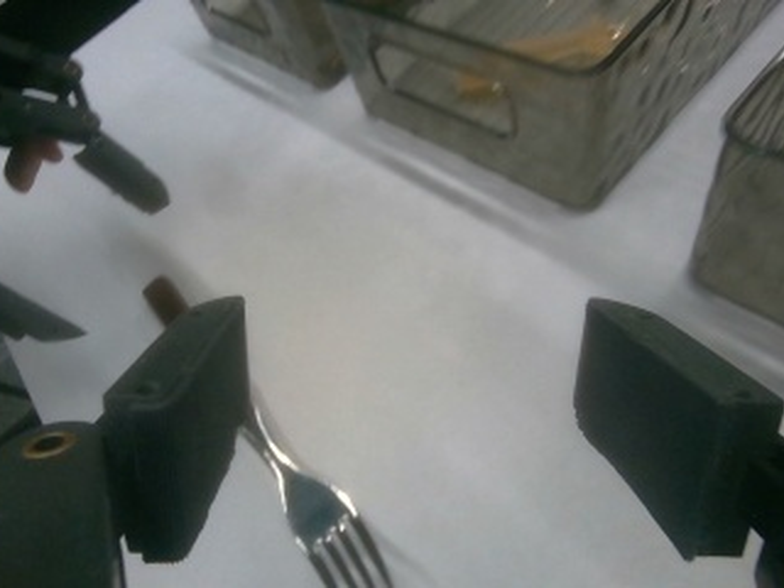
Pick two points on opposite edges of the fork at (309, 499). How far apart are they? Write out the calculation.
Actual span: about 2.2 cm
Endpoints: (284, 513), (334, 487)
Span in pixels = sqrt((334 - 284)^2 + (513 - 487)^2) = 56 px
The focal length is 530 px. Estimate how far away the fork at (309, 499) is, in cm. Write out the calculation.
Depth = focal length * actual span / span in pixels = 530 * 2.2 / 56 = 20.8 cm
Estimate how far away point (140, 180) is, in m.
0.243
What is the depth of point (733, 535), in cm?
7.1
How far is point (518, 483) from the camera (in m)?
0.188
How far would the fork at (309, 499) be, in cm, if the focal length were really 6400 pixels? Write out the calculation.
Depth = focal length * actual span / span in pixels = 6400 * 2.2 / 56 = 251.4 cm
